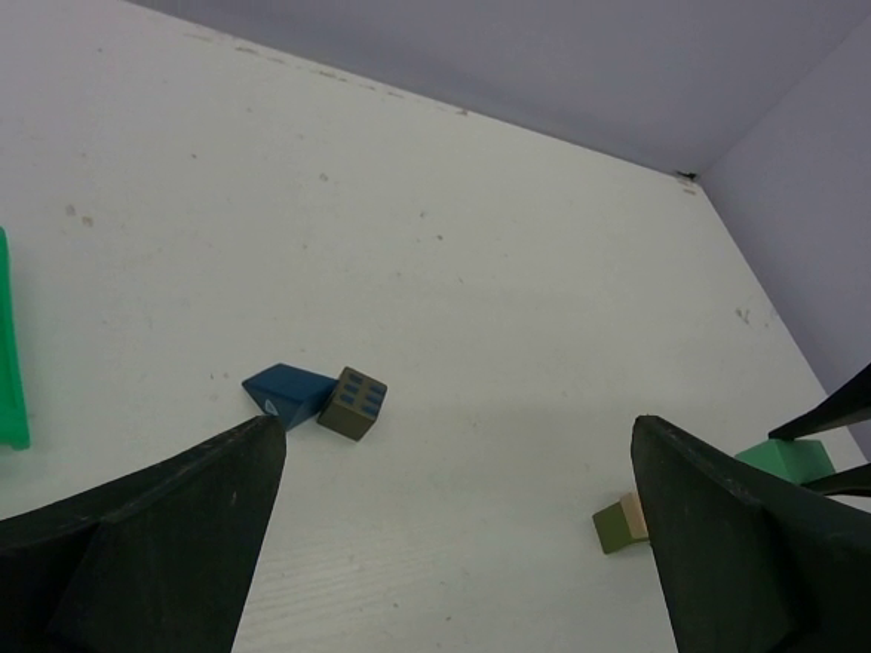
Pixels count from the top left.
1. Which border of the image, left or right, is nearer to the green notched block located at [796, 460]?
right
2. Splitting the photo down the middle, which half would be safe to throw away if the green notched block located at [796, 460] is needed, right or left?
left
